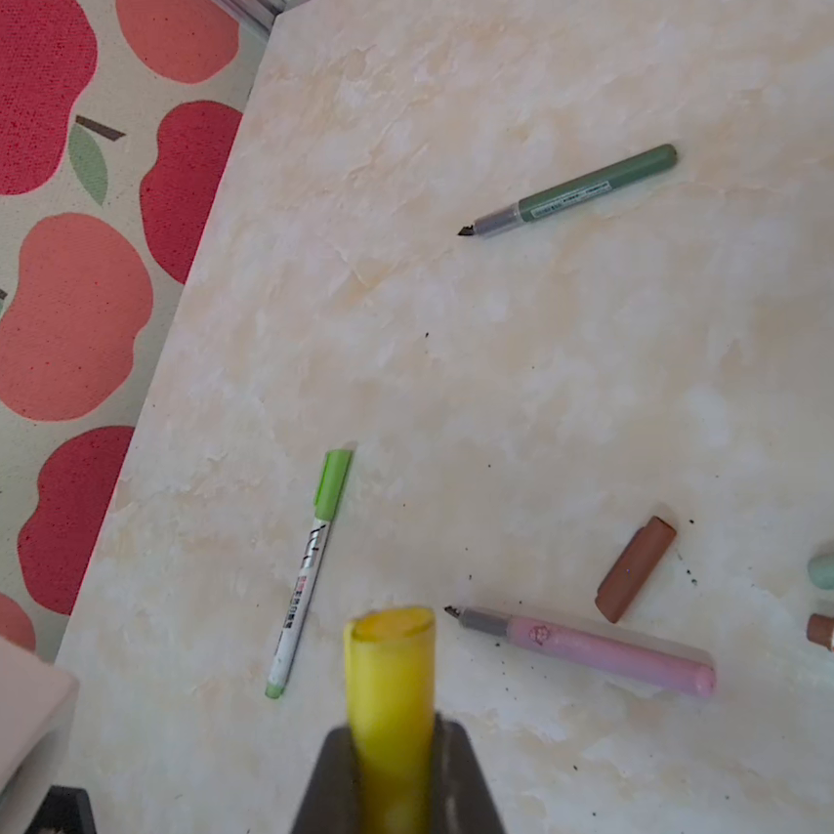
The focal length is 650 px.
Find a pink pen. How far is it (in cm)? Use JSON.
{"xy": [685, 675], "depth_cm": 23.8}
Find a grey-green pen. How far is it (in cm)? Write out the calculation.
Pixel: (651, 162)
Opposite edges: (460, 236), (675, 153)
Apparent size = √((675 - 460)² + (236 - 153)²) = 230 px
True size ≈ 11.8 cm
Distance = focal length · true size / apparent size = 650 · 11.8 / 230 = 33.3 cm
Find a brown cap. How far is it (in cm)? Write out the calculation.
Pixel: (651, 541)
Opposite edges: (601, 613), (665, 523)
Apparent size = √((665 - 601)² + (613 - 523)²) = 110 px
True size ≈ 4.2 cm
Distance = focal length · true size / apparent size = 650 · 4.2 / 110 = 24.8 cm
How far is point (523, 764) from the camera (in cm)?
27.6
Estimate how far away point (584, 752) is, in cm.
26.1
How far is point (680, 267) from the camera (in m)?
0.29
